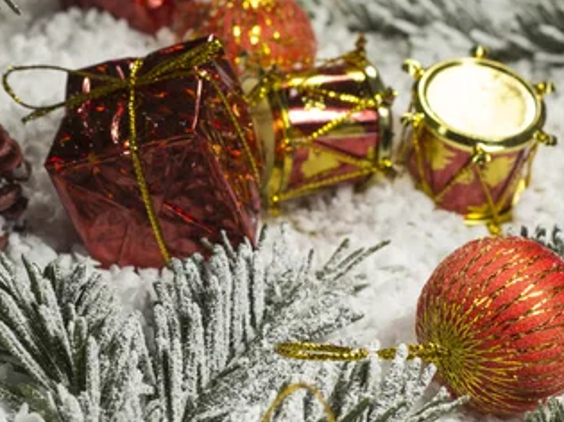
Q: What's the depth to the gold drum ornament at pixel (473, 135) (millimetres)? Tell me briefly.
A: Close to 347 millimeters.
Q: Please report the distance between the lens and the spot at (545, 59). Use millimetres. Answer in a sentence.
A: I'd say 385 millimeters.
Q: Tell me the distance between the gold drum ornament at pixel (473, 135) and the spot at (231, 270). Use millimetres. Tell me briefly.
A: roughly 58 millimeters
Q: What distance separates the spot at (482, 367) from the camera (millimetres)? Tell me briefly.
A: Roughly 305 millimeters from the viewpoint.
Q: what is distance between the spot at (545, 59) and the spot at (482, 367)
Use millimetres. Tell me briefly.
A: About 100 millimeters.
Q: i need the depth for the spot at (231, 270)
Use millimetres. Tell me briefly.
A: Around 320 millimeters.
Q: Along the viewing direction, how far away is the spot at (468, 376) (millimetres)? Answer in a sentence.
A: It's about 308 millimeters away.
